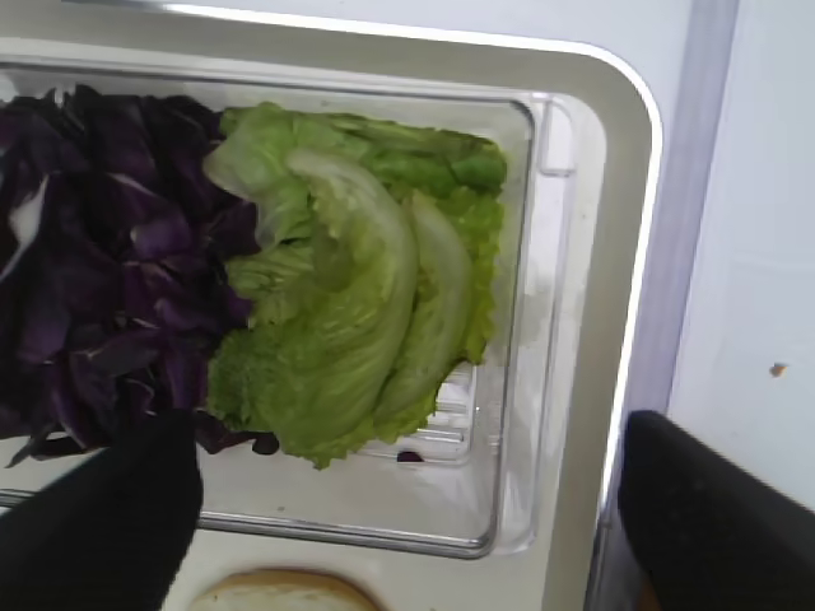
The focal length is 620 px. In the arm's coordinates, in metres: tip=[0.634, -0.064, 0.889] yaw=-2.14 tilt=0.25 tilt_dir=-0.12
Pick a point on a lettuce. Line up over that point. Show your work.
Lettuce: at (338, 318)
Spot straight below the gripper: (437, 343)
Offset right in the image: about -0.030 m
Offset up in the image: about 0.012 m
Image right, in the arm's axes = (cos(yaw), sin(yaw)) = (cos(-2.14), sin(-2.14)) = (-0.539, -0.842)
Image up, in the arm's axes = (-sin(yaw), cos(yaw)) = (0.842, -0.539)
Move = offset right * image right + offset up * image up = -0.030 * (-0.539, -0.842) + 0.012 * (0.842, -0.539) = (0.026, 0.019) m
New position = tip + move = (0.634, -0.064) + (0.026, 0.019) = (0.660, -0.045) m
Length of the move = sqrt(0.026^2 + 0.019^2) = 0.032 m
Lined up already (within 0.02 m)? 0.032 >= 0.02, so no
